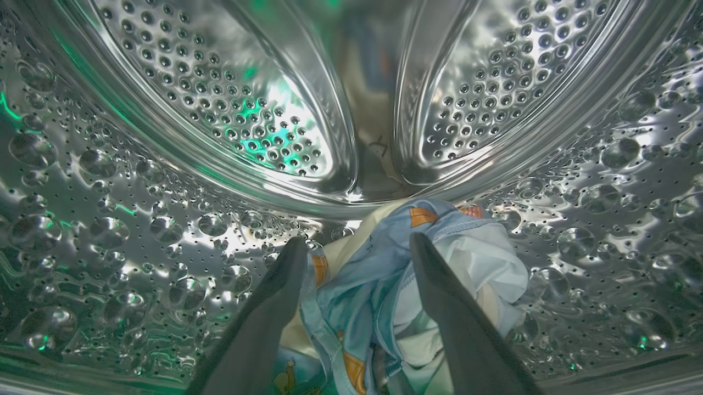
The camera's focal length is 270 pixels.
Find the distance between the spot at pixel (388, 192) and the camera. No need to be exact.
291 millimetres.
What's the camera's distance to the spot at pixel (407, 191)? No need to be exact.
290 millimetres.
Give the depth of the spot at pixel (438, 188) relative to the camera. No need to be exact.
281 millimetres.
How far is the spot at pixel (407, 191) from the spot at pixel (438, 188)? No need to be exact.
32 millimetres.
